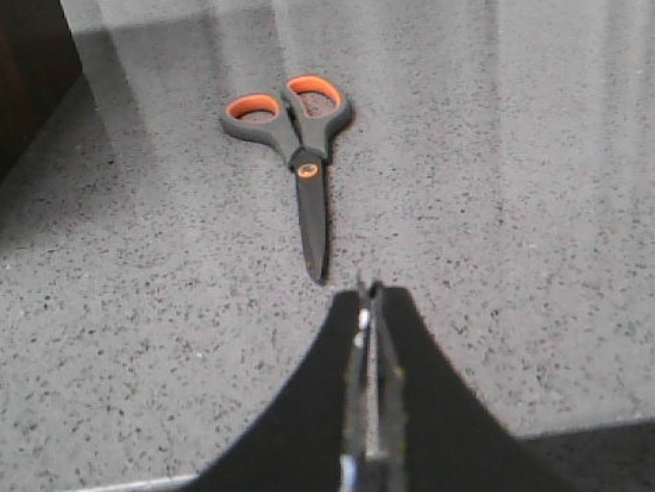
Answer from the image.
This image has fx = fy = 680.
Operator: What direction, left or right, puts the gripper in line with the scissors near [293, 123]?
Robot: To center on the scissors near [293, 123], the arm must translate left.
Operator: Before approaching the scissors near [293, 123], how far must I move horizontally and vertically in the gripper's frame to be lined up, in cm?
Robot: The sideways and vertical offset from the gripper's axis to the scissors near [293, 123] is 4.5 centimeters to the left and 6.0 centimeters down.
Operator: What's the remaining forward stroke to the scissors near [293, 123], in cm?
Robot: The approach depth from the fingertips to the scissors near [293, 123] is about 30.2 centimeters.
